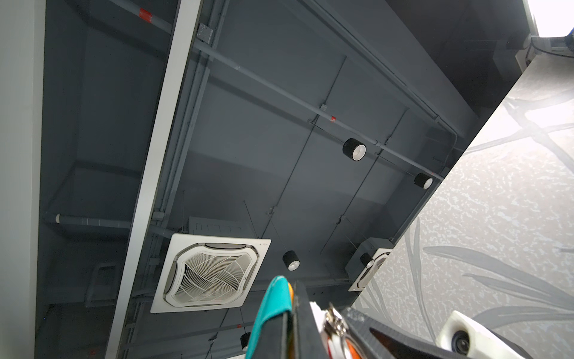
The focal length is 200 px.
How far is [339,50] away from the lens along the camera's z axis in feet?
7.753

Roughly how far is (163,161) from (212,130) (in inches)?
40.47

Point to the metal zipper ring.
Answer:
(333,320)

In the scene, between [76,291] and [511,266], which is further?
[76,291]

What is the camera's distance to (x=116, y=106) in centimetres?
183.7

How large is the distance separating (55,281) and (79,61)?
1.863m

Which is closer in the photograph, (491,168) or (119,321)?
(491,168)

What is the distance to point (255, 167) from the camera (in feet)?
8.714

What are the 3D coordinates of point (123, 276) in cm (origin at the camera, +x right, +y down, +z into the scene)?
(-126.2, 70.6, 155.7)

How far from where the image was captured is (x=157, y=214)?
1.897 meters

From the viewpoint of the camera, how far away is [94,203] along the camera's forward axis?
2137 millimetres

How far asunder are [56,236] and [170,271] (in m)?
1.089

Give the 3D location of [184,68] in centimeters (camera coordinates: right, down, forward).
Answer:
(-55.6, -56.5, 110.4)

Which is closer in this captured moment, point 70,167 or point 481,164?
point 481,164

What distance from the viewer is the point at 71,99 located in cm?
156.2

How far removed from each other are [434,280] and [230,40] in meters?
2.241

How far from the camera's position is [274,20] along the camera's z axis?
1.990 meters

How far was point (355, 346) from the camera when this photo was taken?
9.0cm
